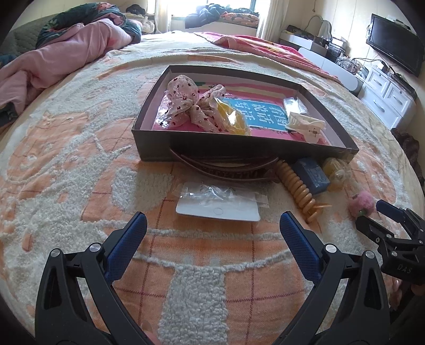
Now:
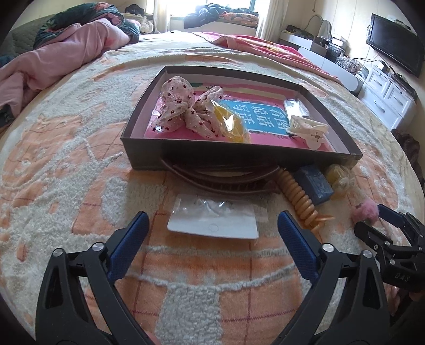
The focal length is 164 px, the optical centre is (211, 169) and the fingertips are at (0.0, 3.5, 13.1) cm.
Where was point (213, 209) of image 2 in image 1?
[218, 194]
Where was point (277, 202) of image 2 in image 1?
[277, 190]
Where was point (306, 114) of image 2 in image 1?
[304, 112]
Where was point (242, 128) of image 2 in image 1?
[244, 123]
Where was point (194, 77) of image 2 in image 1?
[197, 76]
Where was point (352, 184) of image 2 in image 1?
[348, 176]
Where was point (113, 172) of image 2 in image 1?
[122, 163]
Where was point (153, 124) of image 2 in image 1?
[161, 119]
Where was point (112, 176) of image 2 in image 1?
[122, 167]
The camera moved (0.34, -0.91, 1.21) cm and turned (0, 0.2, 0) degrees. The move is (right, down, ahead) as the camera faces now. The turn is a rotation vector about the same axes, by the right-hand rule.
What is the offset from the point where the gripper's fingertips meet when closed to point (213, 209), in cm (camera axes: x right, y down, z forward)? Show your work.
In image 1: (218, 194)
Lens distortion: too large to triangulate
Depth by eye ≈ 11.9 cm
Right of the camera = (x - centre x) × depth / focal length = (213 - 211) × 11.9 / 164 = 0.1 cm
Down from the camera = (y - centre y) × depth / focal length = (209 - 169) × 11.9 / 164 = 2.9 cm
Offset = (right, down, depth) - fingertips = (0.1, 2.9, 11.9) - (0.0, 3.5, 13.1) = (0.1, -0.6, -1.2) cm
If I closed now, would that point be between the fingertips? yes
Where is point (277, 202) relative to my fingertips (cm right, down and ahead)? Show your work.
In image 1: (277, 190)
Lens distortion: small
With the camera's turn undone = (277, 190) rotated by (0, -0.2, 0) degrees = (276, 190)
Parallax in y = 190 - 202 = -12 px
Pixels from centre = 190 - 169 = 21 px
Depth = (focal length × move down - pixels from centre × move ahead) / parallax = (164 × (-0.91) - 21 × 1.21) / (-12) = (-149.24 - 25.41) / (-12) = -174.65 / (-12) = 14.6 cm
Right of the camera ≈ 6.2 cm
Down from the camera ≈ 3.1 cm
Offset = (right, down, depth) - fingertips = (6.2, 3.1, 14.6) - (0.0, 3.5, 13.1) = (6.2, -0.4, 1.5) cm
If I closed now, would that point be between the fingertips? no
